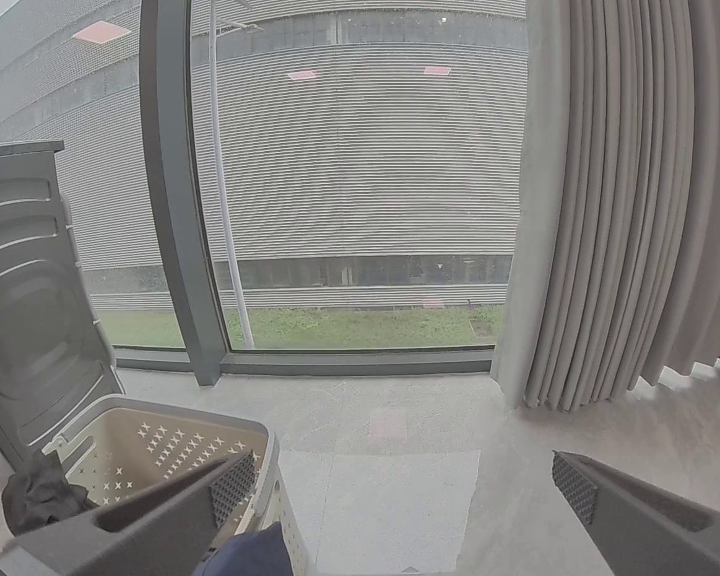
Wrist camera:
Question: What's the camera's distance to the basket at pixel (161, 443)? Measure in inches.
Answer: About 20in.

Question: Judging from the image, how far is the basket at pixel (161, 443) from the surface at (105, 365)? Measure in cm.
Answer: Looks like 40cm.

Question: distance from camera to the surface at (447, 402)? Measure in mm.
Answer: 924mm or so.

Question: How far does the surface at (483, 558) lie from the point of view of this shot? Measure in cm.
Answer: Its depth is about 48cm.

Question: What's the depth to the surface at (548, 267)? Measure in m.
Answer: I'd say 0.68m.

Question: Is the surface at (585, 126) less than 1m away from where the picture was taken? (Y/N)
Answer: Y.

